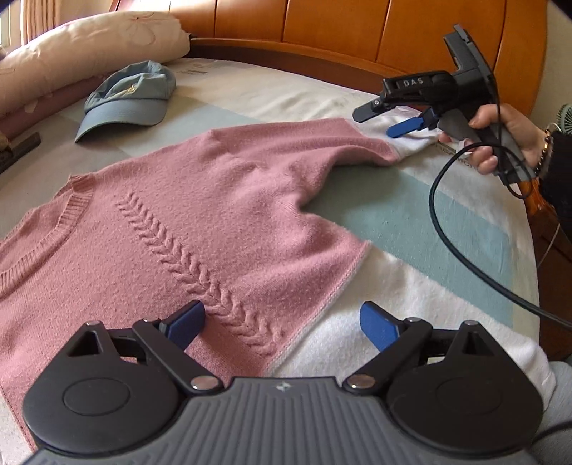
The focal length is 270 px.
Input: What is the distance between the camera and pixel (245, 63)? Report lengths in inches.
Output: around 23.7 in
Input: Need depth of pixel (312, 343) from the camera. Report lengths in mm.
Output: around 142 mm
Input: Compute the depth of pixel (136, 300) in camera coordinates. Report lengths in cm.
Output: around 14.8 cm
